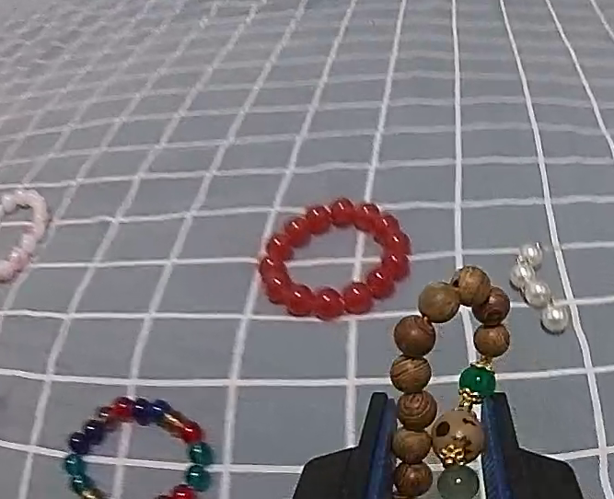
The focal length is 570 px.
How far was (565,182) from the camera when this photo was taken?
0.974 ft

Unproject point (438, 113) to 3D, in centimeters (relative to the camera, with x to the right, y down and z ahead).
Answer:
(8.5, -9.2, 36.5)

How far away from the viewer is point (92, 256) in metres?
0.311

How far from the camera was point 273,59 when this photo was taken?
454 mm

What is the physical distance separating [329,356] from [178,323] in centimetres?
7.7

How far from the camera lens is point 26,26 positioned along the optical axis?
0.652 metres

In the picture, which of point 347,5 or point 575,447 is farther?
point 347,5

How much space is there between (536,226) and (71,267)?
258 millimetres

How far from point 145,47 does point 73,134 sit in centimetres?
14.9

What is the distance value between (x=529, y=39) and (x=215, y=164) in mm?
292

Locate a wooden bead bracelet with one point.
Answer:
[419,411]

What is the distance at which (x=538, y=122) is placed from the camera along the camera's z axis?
344 millimetres

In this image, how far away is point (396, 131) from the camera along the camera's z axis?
35.5cm

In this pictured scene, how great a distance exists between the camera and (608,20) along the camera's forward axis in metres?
0.464

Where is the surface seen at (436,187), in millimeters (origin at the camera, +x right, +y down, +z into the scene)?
(72, -35, 310)

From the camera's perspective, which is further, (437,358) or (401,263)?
(401,263)

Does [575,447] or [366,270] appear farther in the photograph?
[366,270]

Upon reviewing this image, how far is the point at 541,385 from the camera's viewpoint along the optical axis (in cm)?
21.2
